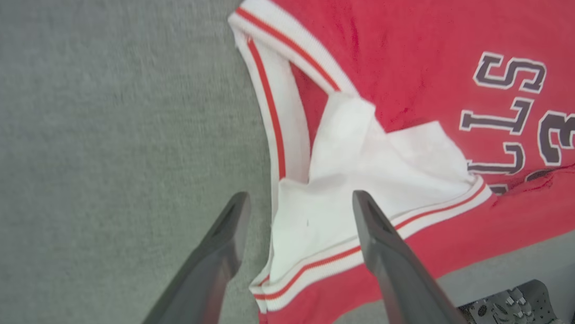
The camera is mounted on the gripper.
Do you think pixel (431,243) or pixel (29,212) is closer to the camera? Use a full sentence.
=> From the camera's viewpoint, the closer of pixel (431,243) and pixel (29,212) is pixel (29,212).
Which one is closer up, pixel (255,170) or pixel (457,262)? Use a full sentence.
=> Comparing pixel (255,170) with pixel (457,262), the nearer to the camera is pixel (255,170).
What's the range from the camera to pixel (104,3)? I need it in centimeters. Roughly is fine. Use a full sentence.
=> The distance from the camera to pixel (104,3) comes out to 12 cm.
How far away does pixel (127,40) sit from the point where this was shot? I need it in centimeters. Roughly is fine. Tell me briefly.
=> By my estimate, pixel (127,40) is 12 cm from the camera.
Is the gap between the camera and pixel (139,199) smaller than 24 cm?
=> yes
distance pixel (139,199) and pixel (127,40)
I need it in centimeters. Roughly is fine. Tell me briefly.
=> The straight-line distance between pixel (139,199) and pixel (127,40) is 8 cm.
